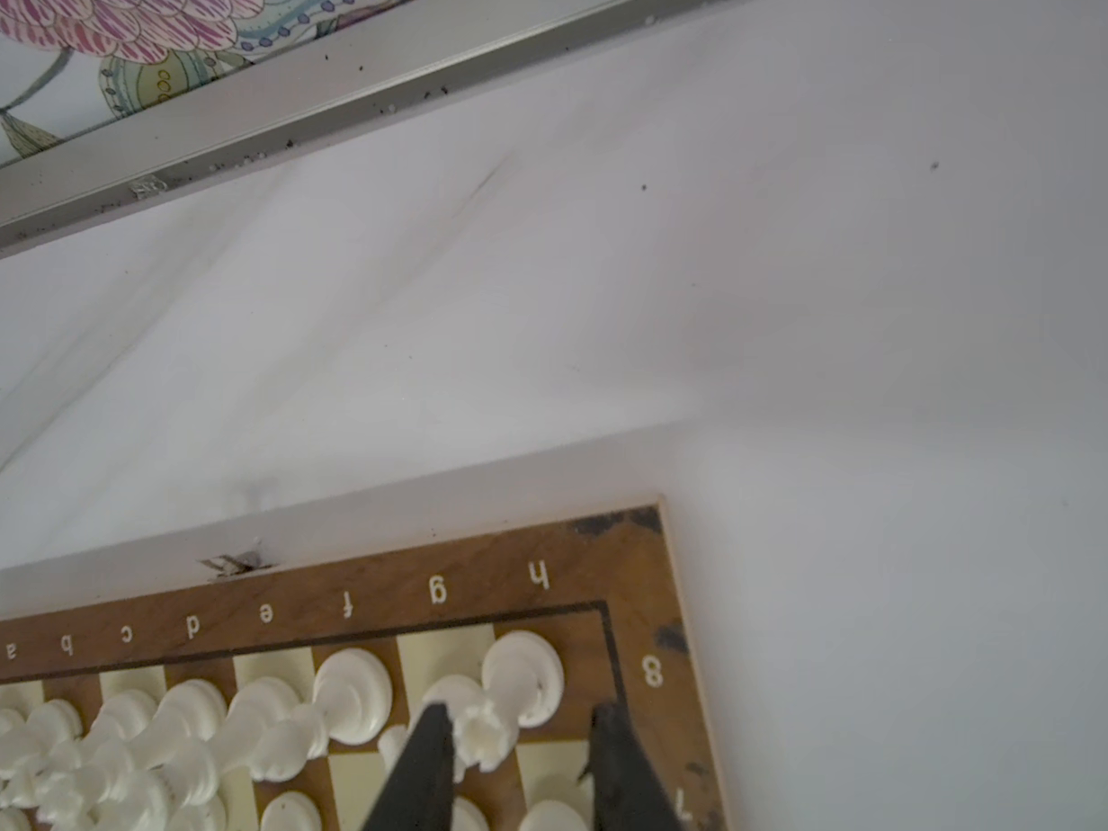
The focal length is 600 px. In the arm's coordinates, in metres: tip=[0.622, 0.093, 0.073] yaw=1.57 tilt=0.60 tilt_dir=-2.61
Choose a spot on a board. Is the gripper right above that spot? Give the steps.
Board: at (576, 581)
Where the gripper would land: (563, 655)
Error right in the picture: about 0.002 m
Error up in the picture: about 0.014 m
Picture right, in the arm's axes = (cos(yaw), sin(yaw)) = (cos(1.57), sin(1.57)) = (0.001, 1.000)
Picture up, in the arm's axes = (-sin(yaw), cos(yaw)) = (-1.000, 0.001)
Move = error right * picture right + error up * picture up = 0.002 * (0.001, 1.000) + 0.014 * (-1.000, 0.001) = (-0.014, 0.002) m
Target = tip + move = (0.622, 0.093) + (-0.014, 0.002) = (0.608, 0.095) m
Length of the move = sqrt((-0.014)^2 + 0.002^2) = 0.014 m
Lined up (within 0.02 m)? 0.014 < 0.02, so yes
